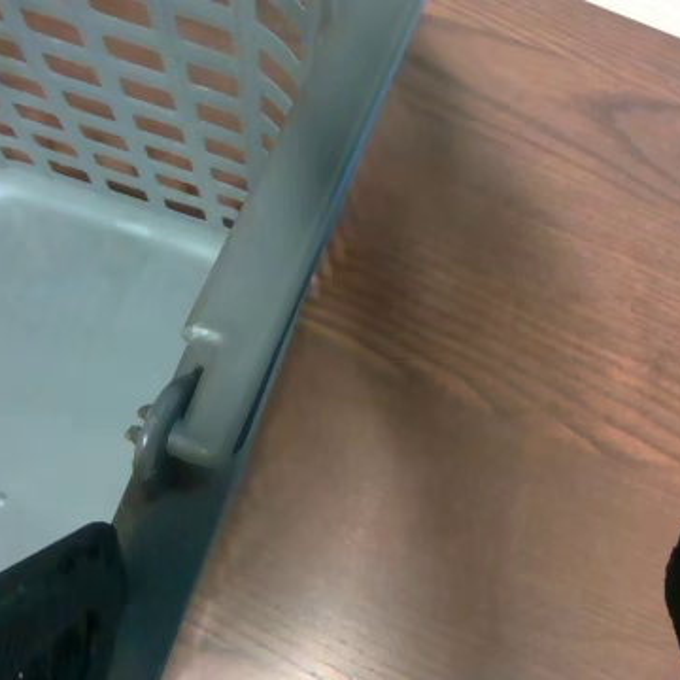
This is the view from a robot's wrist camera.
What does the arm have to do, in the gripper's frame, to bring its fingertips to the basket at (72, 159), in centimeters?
18.1 cm to the left, 1.3 cm up and 28.2 cm forward
